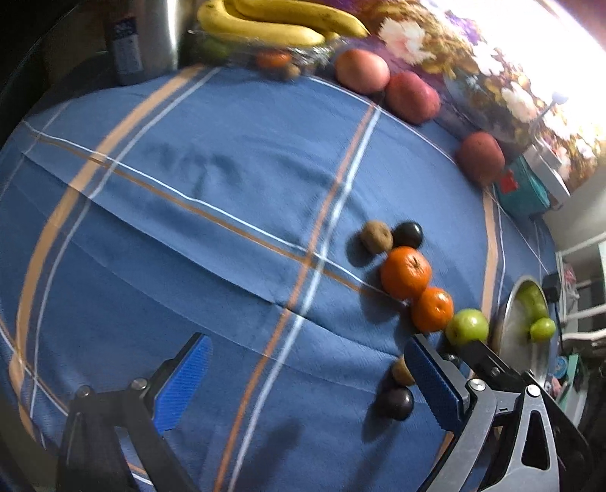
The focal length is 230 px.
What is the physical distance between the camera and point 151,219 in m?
0.142

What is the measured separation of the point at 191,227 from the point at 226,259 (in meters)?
0.036

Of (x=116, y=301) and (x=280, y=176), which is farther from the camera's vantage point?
(x=280, y=176)

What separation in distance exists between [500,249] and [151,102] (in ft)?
1.566

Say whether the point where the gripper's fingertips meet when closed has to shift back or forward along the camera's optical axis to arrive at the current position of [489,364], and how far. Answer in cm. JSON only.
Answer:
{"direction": "back", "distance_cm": 1.9}

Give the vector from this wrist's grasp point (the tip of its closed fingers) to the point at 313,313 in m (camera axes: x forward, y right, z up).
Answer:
(0.028, 0.005, 0.002)

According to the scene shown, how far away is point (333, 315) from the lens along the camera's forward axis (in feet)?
0.534

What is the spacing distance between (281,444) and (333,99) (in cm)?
34.3

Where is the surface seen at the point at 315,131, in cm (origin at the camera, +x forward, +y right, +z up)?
(20.3, 0.8, 13.4)

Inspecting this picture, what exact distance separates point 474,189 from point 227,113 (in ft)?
1.081

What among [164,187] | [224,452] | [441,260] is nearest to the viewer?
[224,452]

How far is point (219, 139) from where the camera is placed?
0.173 metres

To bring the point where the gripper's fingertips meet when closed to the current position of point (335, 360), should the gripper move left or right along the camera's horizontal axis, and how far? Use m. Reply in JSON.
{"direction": "right", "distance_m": 0.020}

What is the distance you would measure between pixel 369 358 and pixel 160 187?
0.687 feet

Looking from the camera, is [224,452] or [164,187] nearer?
[224,452]

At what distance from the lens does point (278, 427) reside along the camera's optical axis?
13.3 cm

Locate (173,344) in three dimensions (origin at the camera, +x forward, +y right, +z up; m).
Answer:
(0.129, -0.088, -0.052)

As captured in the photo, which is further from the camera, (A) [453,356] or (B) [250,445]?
(A) [453,356]

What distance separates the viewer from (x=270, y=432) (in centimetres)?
13.0

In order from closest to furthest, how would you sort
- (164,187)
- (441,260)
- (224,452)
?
1. (224,452)
2. (164,187)
3. (441,260)

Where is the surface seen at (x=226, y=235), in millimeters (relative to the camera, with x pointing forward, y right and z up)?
(156, -56, 21)

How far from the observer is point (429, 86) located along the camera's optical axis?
214 millimetres

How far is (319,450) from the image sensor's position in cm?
13.4

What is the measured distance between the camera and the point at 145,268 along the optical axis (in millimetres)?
134

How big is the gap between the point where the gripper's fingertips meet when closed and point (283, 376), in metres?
0.044

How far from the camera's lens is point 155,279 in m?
0.135

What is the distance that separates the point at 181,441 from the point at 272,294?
0.130 m
